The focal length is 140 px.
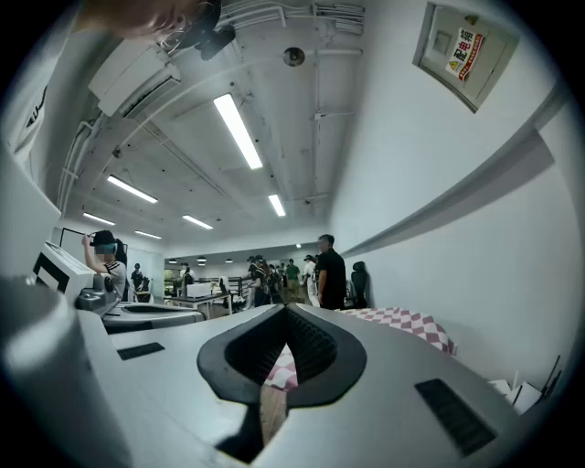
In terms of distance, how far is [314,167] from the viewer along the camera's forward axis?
276.3 centimetres

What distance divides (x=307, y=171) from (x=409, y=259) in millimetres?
2706

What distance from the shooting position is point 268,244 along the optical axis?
16.877 ft

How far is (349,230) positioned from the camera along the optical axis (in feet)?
8.519

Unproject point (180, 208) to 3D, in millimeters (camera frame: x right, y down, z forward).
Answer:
(-3948, -900, 4061)

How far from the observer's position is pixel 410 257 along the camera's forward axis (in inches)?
44.06

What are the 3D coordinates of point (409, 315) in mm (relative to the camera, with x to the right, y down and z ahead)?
(778, 541, 671)

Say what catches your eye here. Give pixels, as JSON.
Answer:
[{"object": "tablecloth", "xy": [412, 324]}]

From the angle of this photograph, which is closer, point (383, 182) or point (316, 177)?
point (383, 182)

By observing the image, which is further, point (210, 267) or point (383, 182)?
point (210, 267)

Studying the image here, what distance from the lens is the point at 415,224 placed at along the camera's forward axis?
1.025m

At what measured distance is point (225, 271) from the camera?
5523 millimetres

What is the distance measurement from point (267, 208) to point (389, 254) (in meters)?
4.016

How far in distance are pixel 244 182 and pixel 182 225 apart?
4.260 meters

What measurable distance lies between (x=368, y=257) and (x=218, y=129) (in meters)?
3.276

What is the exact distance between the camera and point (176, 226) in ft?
17.207

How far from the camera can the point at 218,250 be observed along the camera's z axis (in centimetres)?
522.6

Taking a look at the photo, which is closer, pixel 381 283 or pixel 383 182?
pixel 383 182
